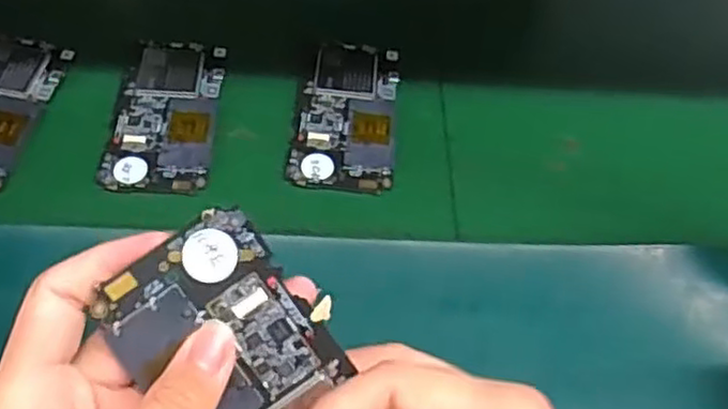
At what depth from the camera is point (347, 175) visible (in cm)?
45.0

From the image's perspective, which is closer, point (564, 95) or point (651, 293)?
point (651, 293)

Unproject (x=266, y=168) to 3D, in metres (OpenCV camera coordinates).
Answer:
(-0.061, -0.023, 0.447)

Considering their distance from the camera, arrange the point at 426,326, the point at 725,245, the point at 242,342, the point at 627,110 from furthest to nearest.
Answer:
the point at 627,110 > the point at 725,245 > the point at 426,326 > the point at 242,342

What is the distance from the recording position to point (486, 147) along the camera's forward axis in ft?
1.58

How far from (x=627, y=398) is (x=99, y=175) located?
322mm

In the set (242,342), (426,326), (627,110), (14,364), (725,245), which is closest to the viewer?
(14,364)

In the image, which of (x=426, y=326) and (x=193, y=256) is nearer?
(x=193, y=256)

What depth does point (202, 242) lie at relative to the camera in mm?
264

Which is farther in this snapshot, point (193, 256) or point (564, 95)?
point (564, 95)

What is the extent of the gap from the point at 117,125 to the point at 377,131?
0.546ft

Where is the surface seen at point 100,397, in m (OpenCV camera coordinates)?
(-0.097, 0.071, 0.266)

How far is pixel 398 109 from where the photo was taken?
48.3 cm

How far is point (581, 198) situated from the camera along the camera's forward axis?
0.47 meters

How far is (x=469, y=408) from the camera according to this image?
0.25 meters

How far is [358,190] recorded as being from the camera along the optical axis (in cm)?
44.6

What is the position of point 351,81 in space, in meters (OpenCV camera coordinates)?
(-0.009, -0.084, 0.490)

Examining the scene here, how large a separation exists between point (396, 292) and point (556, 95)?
0.22 m

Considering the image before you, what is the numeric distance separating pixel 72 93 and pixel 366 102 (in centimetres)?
19.5

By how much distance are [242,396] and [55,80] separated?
0.979ft

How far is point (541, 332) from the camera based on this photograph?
1.296 feet

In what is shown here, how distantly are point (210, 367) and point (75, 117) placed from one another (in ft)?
0.87

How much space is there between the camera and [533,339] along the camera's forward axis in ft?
1.29
